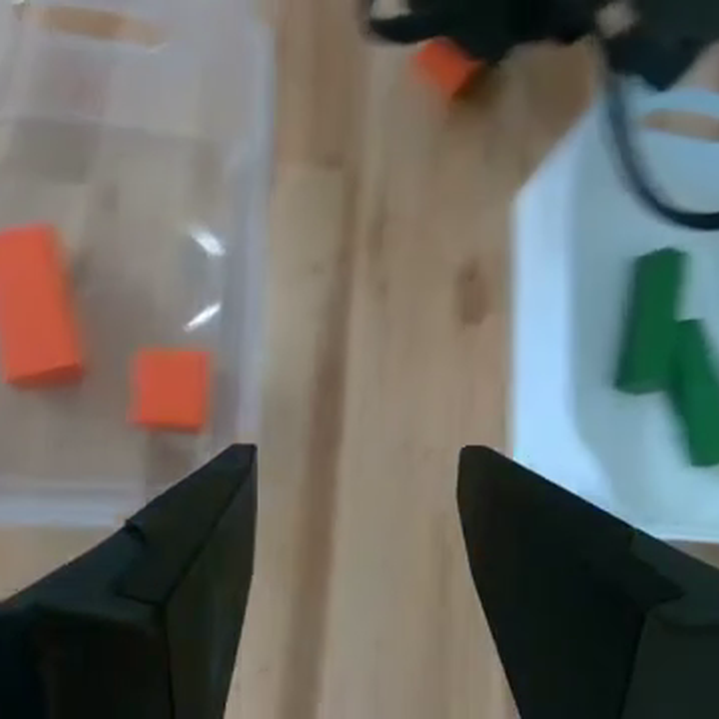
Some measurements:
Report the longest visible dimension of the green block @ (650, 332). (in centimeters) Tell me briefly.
The length of the green block @ (650, 332) is about 7.6 cm.
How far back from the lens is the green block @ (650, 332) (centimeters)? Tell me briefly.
The camera sees the green block @ (650, 332) at a depth of 32.6 cm.
